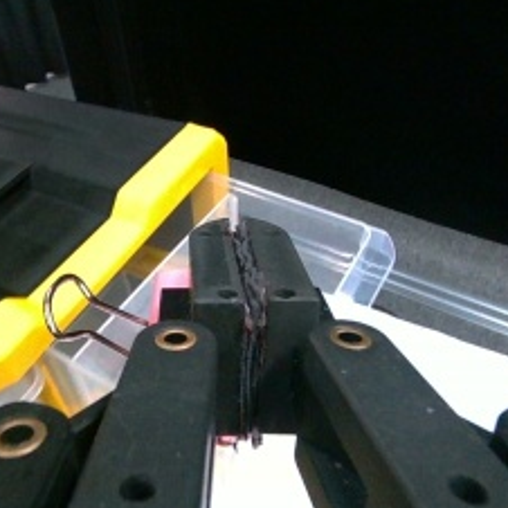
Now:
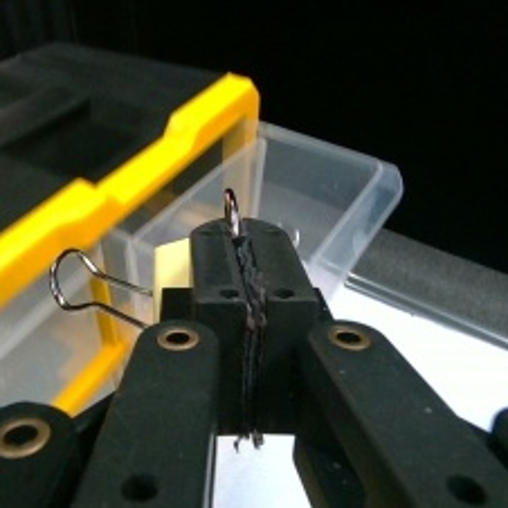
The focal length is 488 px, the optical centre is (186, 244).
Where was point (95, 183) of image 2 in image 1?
[26, 296]
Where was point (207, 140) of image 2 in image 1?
[167, 210]
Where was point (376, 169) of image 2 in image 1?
[365, 234]
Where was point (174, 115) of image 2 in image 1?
[122, 191]
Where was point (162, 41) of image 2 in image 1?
[150, 32]
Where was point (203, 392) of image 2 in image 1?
on the gripper
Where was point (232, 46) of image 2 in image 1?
[222, 32]
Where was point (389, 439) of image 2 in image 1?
on the gripper
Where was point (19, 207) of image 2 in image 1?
out of view
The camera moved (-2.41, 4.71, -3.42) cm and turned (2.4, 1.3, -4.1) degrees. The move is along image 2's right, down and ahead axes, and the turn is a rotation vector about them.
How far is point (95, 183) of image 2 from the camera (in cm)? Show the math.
Match in image 1: (26, 296)
Lens distortion: small
Corrected for the turn = (26, 296) rotated by (-2.4, -1.3, 4.1) degrees = (9, 305)
Disparity in y = 305 − 183 = 122 px
Pixels from centre = 305 − 244 = 61 px
Depth = (focal length × move down − pixels from centre × move ahead) / disparity = (488 × 4.71 − 61 × (-3.42)) / 122 = (2298.48 − (-208.62)) / 122 = 2507.1 / 122 = 20.6 cm
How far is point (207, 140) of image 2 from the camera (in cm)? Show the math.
Match in image 1: (167, 210)
Lens distortion: small
Corrected for the turn = (167, 210) rotated by (-2.4, -1.3, 4.1) degrees = (158, 229)
Disparity in y = 229 − 140 = 89 px
Pixels from centre = 229 − 244 = -15 px
Depth = (focal length × move down − pixels from centre × move ahead) / disparity = (488 × 4.71 − (-15) × (-3.42)) / 89 = (2298.48 − 51.3) / 89 = 2247.18 / 89 = 25.2 cm
